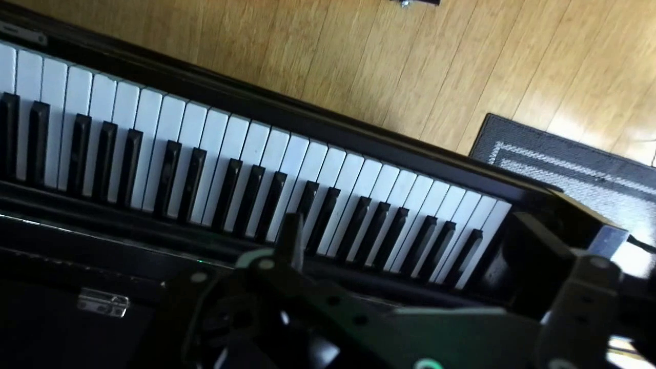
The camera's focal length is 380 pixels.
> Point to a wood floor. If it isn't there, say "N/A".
(359, 61)
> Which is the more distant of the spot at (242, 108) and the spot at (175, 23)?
the spot at (175, 23)
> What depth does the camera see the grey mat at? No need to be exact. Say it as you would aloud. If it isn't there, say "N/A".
one hundred twenty-eight centimetres
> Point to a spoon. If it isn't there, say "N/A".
N/A
